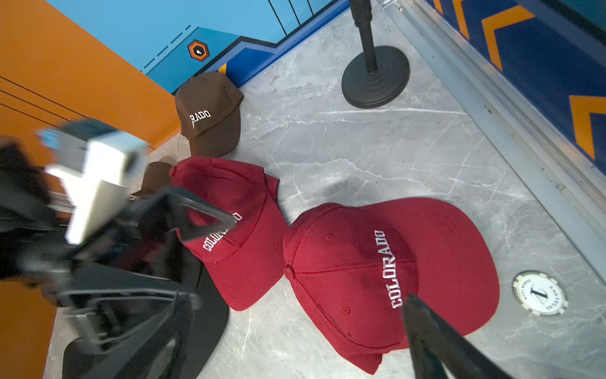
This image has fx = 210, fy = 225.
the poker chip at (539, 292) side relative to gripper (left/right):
Right.
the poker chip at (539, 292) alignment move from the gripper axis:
Right by 253 mm, down by 105 mm.
